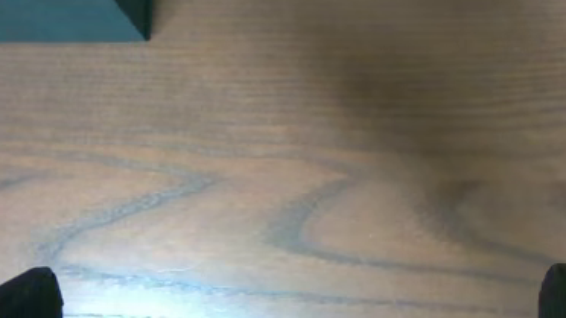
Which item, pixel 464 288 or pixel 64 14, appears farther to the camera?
pixel 464 288

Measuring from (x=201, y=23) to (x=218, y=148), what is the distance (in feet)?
0.26

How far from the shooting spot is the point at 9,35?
0.29 metres

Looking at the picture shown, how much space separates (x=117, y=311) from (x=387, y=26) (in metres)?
0.24

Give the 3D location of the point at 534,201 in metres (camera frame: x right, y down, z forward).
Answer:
(0.155, 0.026, 0.302)

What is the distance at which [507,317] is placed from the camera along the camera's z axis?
0.29 metres

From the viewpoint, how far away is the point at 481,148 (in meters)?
0.30

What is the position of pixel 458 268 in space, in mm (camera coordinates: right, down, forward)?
(105, 65, 297)

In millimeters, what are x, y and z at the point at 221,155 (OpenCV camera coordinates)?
(-37, -2, 301)

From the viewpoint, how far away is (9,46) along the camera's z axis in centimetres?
30.5

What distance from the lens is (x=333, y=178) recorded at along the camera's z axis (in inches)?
11.86

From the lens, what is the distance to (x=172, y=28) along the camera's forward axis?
0.31 meters

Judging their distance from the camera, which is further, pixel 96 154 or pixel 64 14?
pixel 96 154

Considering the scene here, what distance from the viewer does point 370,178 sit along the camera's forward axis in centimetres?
30.2

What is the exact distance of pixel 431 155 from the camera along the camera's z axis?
0.30 meters

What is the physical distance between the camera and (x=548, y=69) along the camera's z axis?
0.31 metres

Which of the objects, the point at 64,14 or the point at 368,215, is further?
the point at 368,215

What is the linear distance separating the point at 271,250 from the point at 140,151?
0.10 m

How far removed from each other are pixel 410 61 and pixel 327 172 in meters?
0.09

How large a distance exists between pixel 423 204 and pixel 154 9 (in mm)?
207

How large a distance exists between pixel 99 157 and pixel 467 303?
0.774ft
